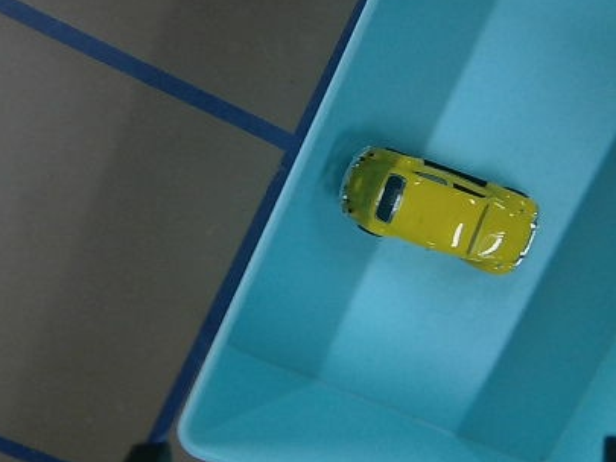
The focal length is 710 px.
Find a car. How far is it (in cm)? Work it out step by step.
Position in the image: (423, 202)
Opposite edges: (344, 179), (531, 239)
Span in pixels = sqrt((531 - 344)^2 + (239 - 179)^2) = 196 px
Physical span: about 10.7 cm
Distance = focal length * physical span / span in pixels = 710 * 10.7 / 196 = 38.8 cm
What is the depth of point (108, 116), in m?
0.38
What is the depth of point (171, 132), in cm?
38.8
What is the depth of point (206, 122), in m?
0.39
